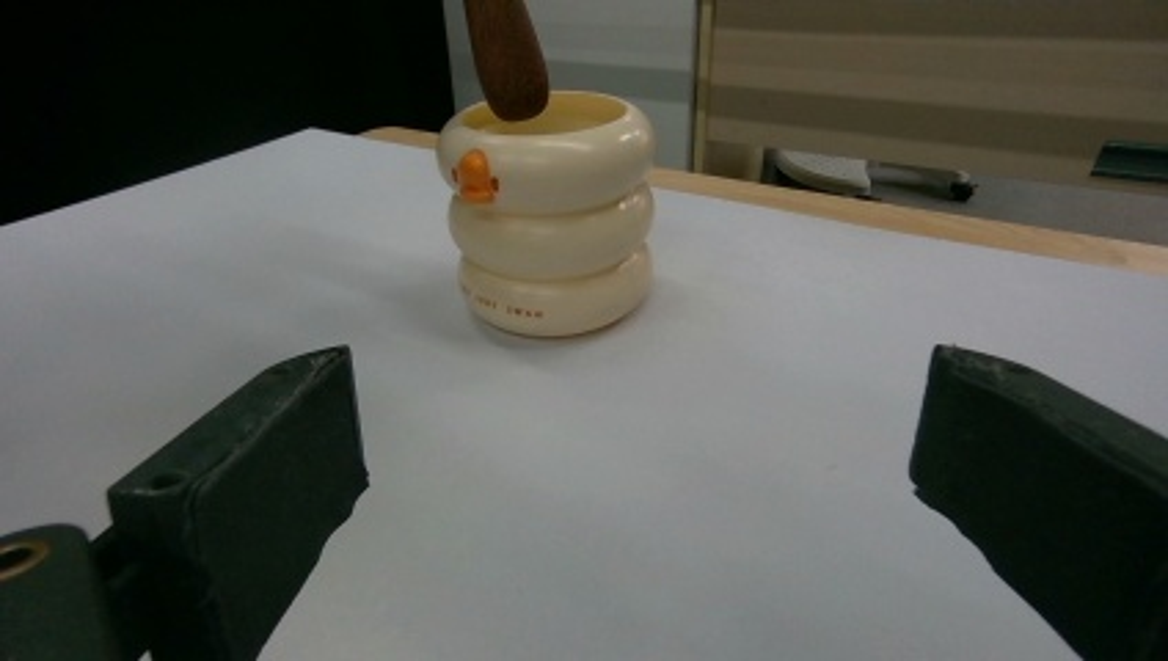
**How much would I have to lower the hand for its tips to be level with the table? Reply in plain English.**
The drop is 10.3 cm.

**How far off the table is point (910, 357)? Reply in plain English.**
Its height is 0.0 cm.

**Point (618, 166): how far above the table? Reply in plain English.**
It's 8.5 cm up.

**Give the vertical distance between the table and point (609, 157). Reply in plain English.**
It's 8.9 cm up.

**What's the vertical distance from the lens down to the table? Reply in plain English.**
The camera is at 17.1 cm.

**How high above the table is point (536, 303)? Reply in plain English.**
It's 2.5 cm up.

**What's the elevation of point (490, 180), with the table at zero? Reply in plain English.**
Its height is 8.5 cm.

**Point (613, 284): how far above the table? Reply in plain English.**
Its height is 2.6 cm.

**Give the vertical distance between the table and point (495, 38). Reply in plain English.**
Its height is 13.4 cm.

